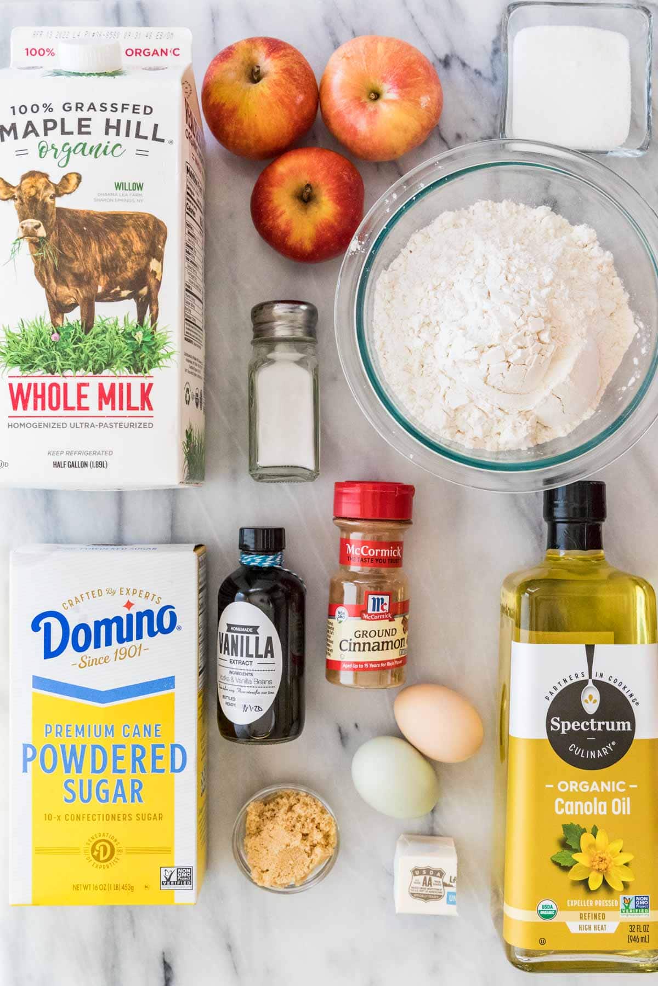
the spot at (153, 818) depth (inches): 19.2
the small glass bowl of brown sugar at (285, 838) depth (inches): 19.8
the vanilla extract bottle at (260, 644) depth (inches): 19.0
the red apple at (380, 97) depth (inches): 19.2
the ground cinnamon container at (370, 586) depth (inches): 19.4
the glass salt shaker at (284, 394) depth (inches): 19.6
